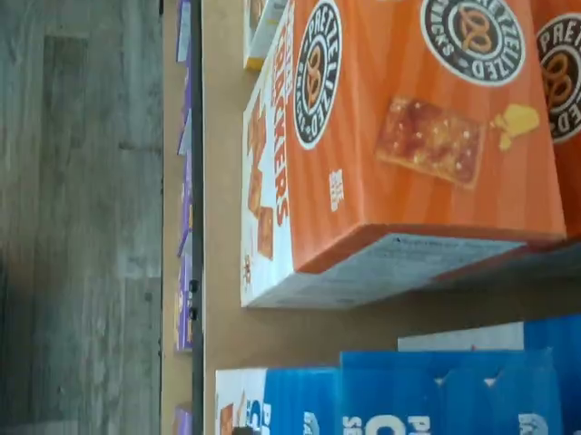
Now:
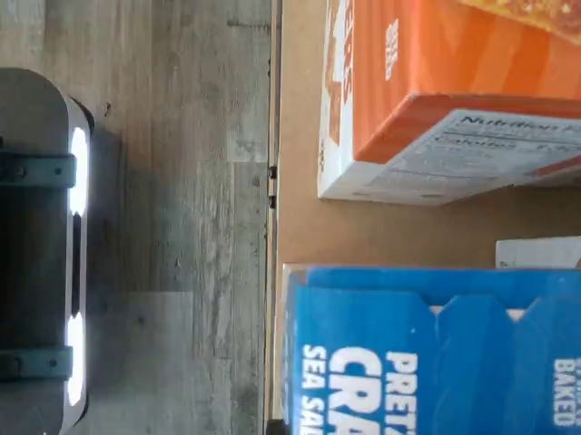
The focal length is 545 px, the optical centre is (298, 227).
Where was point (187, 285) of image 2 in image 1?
[71, 412]
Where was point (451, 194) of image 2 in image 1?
[364, 298]
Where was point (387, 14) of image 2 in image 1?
[329, 164]
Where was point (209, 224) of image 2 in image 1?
[97, 344]
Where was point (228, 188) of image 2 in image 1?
[118, 306]
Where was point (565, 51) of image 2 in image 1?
[460, 193]
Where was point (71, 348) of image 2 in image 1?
out of view
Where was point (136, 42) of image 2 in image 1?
[22, 162]
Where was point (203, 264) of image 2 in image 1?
[90, 387]
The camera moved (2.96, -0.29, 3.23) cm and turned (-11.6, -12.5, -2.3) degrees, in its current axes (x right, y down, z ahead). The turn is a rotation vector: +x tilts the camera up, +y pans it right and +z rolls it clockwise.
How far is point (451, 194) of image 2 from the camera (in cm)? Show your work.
Same point in image 1: (364, 298)
Lens distortion: small
Corrected for the turn = (364, 298) rotated by (11.6, 12.5, 2.3) degrees = (489, 193)
Parallax in x = 489 - 451 = 38 px
Pixels from centre = 489 - 298 = 191 px
Depth = (focal length * move right - pixels from centre * move ahead) / parallax = (545 * 2.96 - 191 * 3.23) / 38 = (1613.2 - 616.93) / 38 = 996.27 / 38 = 26.2 cm
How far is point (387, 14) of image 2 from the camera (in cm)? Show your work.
Same point in image 1: (329, 164)
Lens distortion: small
Corrected for the turn = (329, 164) rotated by (11.6, 12.5, 2.3) degrees = (462, 47)
Parallax in x = 462 - 387 = 75 px
Pixels from centre = 462 - 298 = 164 px
Depth = (focal length * move right - pixels from centre * move ahead) / parallax = (545 * 2.96 - 164 * 3.23) / 75 = (1613.2 - 529.72) / 75 = 1083.48 / 75 = 14.4 cm
